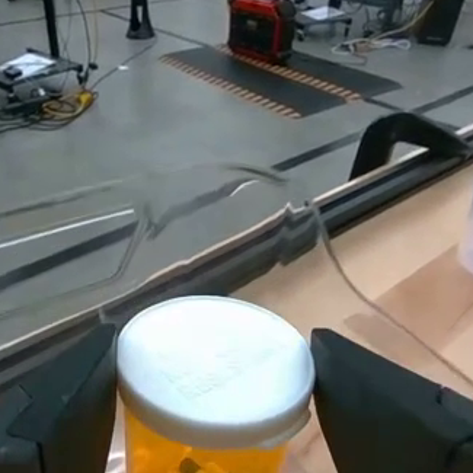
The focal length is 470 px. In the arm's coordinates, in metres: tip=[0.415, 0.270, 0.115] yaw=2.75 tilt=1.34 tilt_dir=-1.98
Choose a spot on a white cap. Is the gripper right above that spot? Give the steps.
White cap: at (211, 406)
Where the gripper would land: (216, 347)
Error right in the picture ≈ -0.003 m
Error up in the picture ≈ -0.021 m
Picture right, in the arm's axes = (cos(yaw), sin(yaw)) = (cos(2.75), sin(2.75)) = (-0.924, 0.382)
Picture up, in the arm's axes = (-sin(yaw), cos(yaw)) = (-0.382, -0.924)
Move = error right * picture right + error up * picture up = -0.003 * (-0.924, 0.382) + (-0.021) * (-0.382, -0.924) = (0.011, 0.018) m
Target = tip + move = (0.415, 0.270) + (0.011, 0.018) = (0.426, 0.288) m
Distance to move = sqrt(0.011^2 + 0.018^2) = 0.021 m
Lined up (within 0.02 m)? 0.021 >= 0.02, so no
